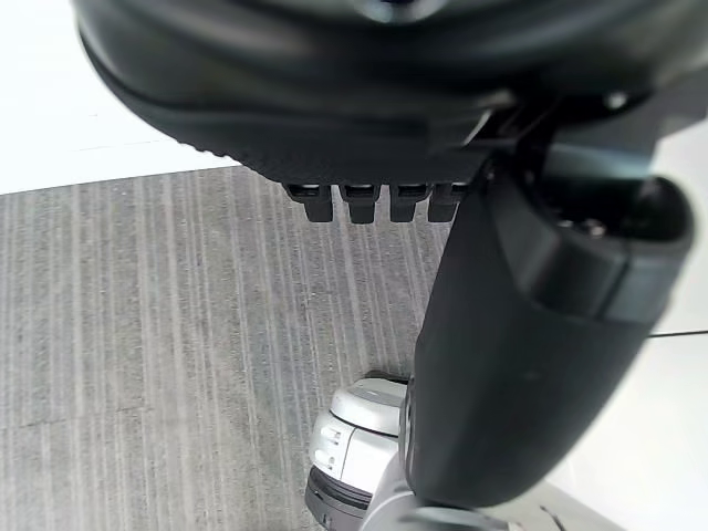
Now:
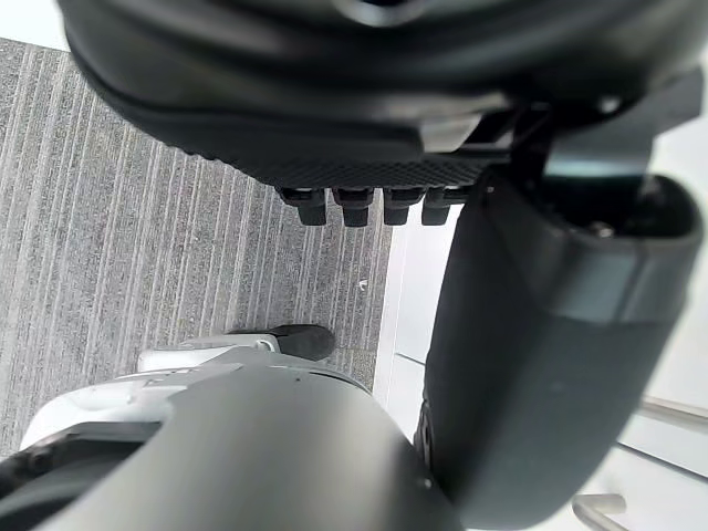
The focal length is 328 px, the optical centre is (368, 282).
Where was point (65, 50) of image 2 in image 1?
[164, 172]
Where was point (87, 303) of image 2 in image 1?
[240, 380]
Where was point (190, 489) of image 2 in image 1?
out of view
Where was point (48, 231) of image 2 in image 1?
[192, 327]
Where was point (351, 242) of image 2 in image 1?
hidden
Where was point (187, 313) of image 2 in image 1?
[325, 364]
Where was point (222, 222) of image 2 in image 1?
[330, 272]
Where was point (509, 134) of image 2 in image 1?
on the gripper
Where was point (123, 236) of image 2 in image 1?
[254, 311]
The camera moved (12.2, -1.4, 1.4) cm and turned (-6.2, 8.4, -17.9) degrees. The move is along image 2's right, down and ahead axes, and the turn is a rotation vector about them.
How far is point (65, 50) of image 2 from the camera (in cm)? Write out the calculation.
Same point in image 1: (164, 172)
Lens distortion: too large to triangulate
Estimated depth ≈ 55.1 cm
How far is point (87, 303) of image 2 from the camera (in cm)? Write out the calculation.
Same point in image 1: (240, 380)
Lens distortion: small
With the camera's turn undone = (240, 380) rotated by (6.2, -8.4, 17.9) degrees = (164, 295)
Parallax in x = 164 - 87 = 77 px
Pixels from centre = 164 - 368 = -204 px
Depth = (focal length × move right - pixels from centre × move ahead) / parallax = (328 × 12.2 - (-204) × 1.4) / 77 = (4001.6 - (-285.6)) / 77 = 4287.2 / 77 = 55.7 cm
